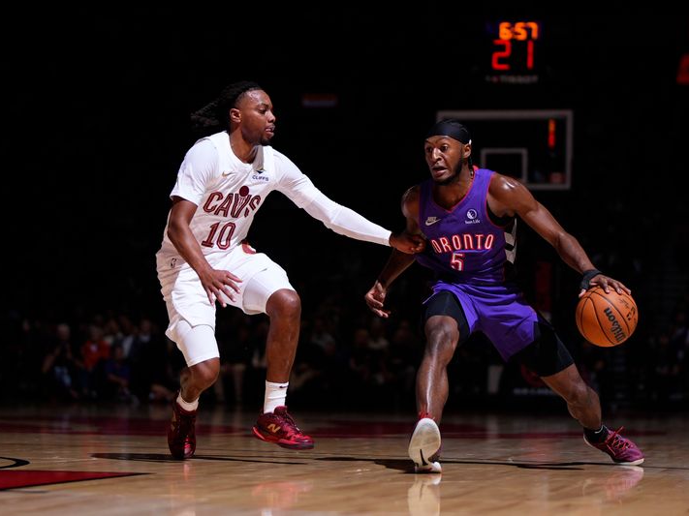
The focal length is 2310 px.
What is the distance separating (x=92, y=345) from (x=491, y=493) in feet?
69.4

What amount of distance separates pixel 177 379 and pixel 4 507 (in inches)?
820

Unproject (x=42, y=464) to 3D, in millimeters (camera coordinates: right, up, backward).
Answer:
(-1413, -965, -10801)

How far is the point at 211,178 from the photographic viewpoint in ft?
37.6

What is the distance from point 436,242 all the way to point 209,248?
1249mm

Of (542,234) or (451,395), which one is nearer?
(542,234)

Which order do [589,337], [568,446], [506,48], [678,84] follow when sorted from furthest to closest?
[678,84] → [506,48] → [568,446] → [589,337]

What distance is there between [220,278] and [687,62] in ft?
63.6

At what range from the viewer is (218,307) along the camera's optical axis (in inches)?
1271

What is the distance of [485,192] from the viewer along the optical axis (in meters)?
11.1

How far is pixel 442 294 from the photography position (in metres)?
11.2

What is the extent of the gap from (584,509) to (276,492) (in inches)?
51.8

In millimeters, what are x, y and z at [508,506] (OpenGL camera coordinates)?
(568, -863, -8006)

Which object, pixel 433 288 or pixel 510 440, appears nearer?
pixel 433 288

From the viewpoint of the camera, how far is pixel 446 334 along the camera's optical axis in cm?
1066

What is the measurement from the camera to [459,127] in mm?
11202

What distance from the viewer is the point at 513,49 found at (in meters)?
23.7

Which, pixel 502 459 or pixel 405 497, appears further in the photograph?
pixel 502 459

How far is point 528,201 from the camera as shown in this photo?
11.0 meters

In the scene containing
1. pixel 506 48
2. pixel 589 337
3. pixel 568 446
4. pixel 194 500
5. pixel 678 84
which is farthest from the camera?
pixel 678 84

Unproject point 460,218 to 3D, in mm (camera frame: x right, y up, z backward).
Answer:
(558, 191, -11077)

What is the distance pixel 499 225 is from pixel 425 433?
5.34 ft

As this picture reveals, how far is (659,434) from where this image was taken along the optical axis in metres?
17.2
